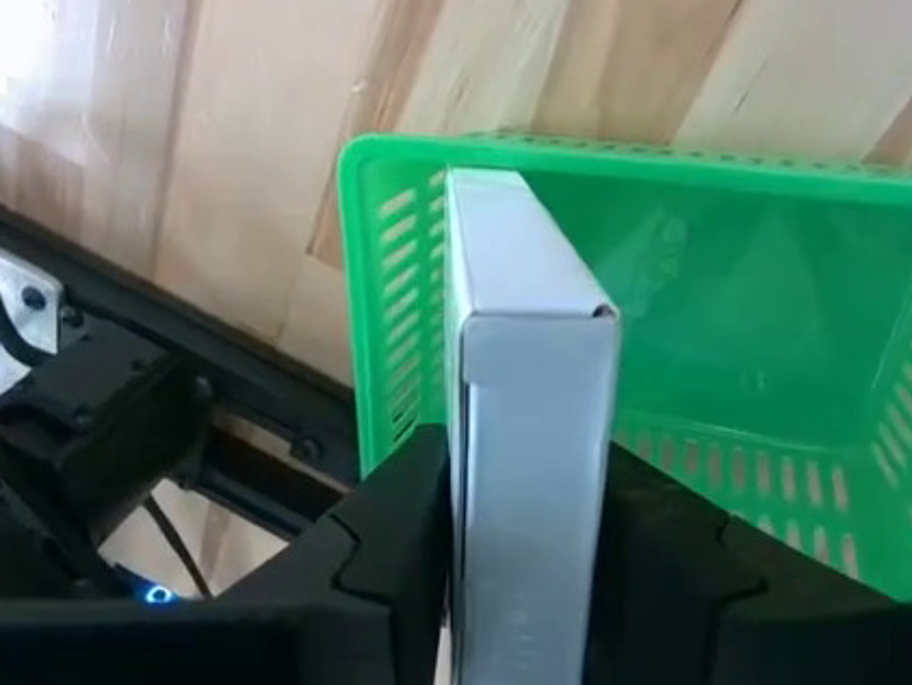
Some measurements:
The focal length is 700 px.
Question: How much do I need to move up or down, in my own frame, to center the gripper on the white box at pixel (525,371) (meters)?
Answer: 0.029 meters up.

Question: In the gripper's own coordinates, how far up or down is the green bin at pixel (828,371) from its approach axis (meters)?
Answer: 0.028 meters down.

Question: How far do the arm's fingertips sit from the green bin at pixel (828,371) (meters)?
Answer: Approximately 0.149 meters.

